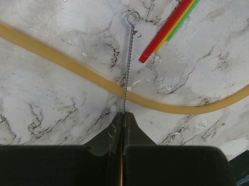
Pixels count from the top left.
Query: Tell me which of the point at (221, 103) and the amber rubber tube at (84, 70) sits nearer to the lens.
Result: The amber rubber tube at (84, 70).
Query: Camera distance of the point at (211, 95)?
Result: 0.156 m.
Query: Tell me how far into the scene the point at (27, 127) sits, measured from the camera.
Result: 0.144 m.
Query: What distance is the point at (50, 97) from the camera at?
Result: 0.134 m.
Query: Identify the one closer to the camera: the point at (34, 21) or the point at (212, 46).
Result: The point at (34, 21).
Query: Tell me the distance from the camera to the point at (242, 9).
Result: 0.123 m.
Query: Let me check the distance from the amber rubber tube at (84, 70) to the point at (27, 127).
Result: 0.071 m.
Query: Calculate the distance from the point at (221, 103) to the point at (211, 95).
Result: 0.017 m.
